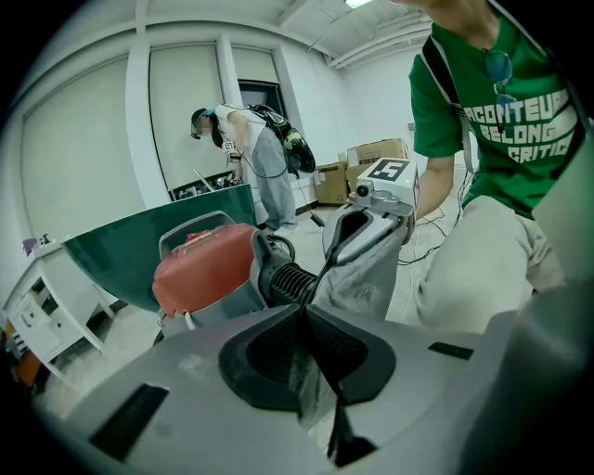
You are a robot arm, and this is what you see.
Depth-wise, the spot at pixel 346,179 exceeds the spot at pixel 290,202 by 0.25 meters.
Along the camera's viewing axis, the spot at pixel 396,163 is 0.18 meters out.
Depth comparison of the ribbed black fitting at 289,281 and the spot at pixel 263,301: the farther is the spot at pixel 263,301.
Along the camera's viewing axis, the spot at pixel 348,132 is 2.09 meters out.
The spot at pixel 315,141 is at a depth of 1.72 meters.
From the lens, the spot at pixel 389,131 is about 1.86 meters away.
Between the ribbed black fitting at 289,281 and the spot at pixel 389,131, the distance is 3.00 meters.
